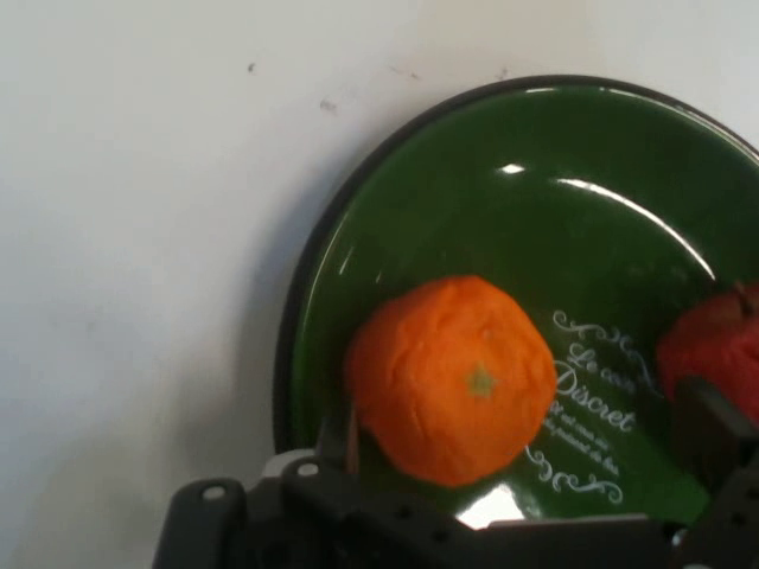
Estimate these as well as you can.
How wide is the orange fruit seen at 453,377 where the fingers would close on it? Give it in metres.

0.061 metres

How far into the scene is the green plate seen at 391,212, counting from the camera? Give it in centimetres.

24.8 centimetres

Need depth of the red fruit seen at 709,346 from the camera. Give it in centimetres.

23.8 centimetres

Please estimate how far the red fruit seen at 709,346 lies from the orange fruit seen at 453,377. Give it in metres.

0.093 metres

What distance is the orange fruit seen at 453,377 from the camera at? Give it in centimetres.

20.5 centimetres

